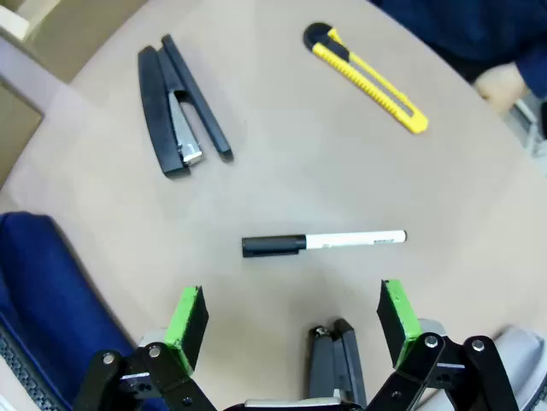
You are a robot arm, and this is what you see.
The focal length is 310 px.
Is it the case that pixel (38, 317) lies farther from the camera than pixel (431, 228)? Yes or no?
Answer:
no
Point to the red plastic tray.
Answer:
There isn't a red plastic tray in this view.
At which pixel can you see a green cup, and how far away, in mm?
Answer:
I can't answer that: there isn't a green cup in the photo.
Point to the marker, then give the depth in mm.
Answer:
(325, 242), 245 mm
